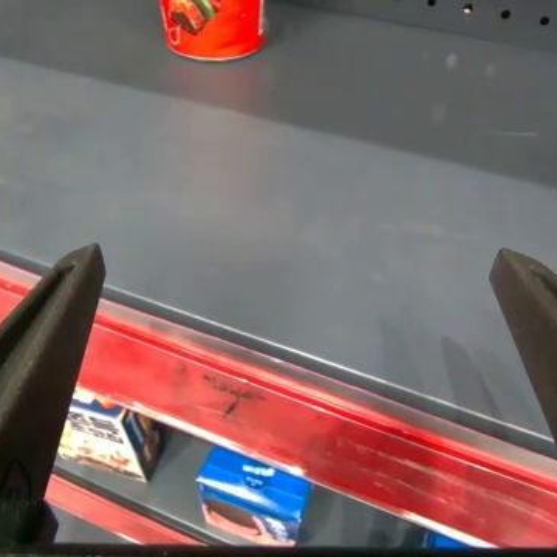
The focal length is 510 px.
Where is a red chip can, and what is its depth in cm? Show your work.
Position in the image: (214, 28)
Endpoints: (166, 30), (263, 30)
Apparent size = 263 - 166 = 97 px
Real size ≈ 5.9 cm
Depth = focal length · real size / apparent size = 510 · 5.9 / 97 = 31.0 cm
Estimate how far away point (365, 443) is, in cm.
16.8
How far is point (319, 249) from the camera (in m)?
0.20
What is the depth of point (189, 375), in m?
0.18
